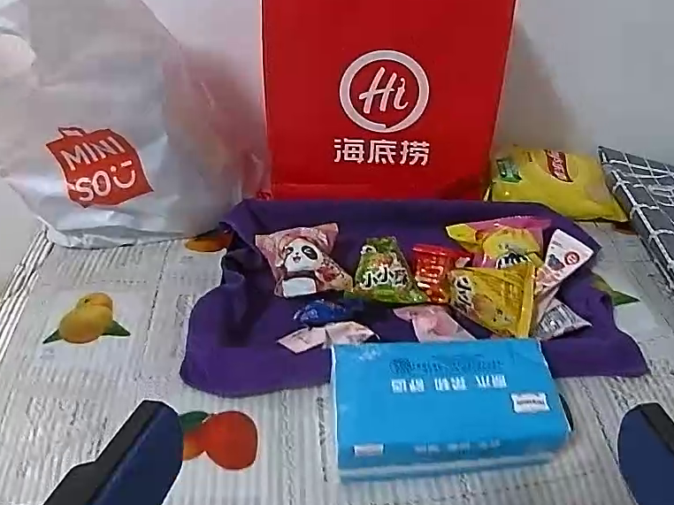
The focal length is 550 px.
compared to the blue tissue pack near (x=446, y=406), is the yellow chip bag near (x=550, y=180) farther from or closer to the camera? farther
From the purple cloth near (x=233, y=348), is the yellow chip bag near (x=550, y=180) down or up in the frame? up
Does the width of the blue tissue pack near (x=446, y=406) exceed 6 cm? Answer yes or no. yes
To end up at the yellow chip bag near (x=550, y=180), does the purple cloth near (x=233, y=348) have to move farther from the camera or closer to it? farther
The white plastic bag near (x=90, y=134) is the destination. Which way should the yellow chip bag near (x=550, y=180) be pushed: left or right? left
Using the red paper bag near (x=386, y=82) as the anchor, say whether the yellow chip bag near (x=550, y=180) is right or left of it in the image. right
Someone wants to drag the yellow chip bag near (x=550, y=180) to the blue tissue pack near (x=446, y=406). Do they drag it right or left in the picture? left
